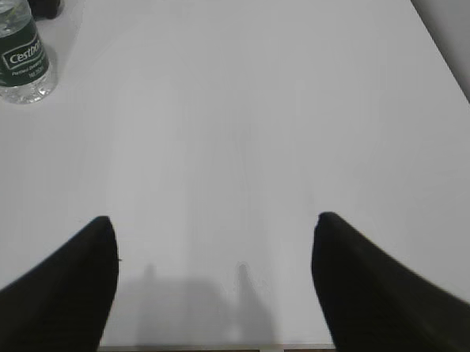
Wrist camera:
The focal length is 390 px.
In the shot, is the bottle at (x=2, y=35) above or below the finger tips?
above

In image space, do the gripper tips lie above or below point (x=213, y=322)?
above

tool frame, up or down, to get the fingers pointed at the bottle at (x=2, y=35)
up

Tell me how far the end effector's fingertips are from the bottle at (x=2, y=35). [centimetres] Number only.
29.3

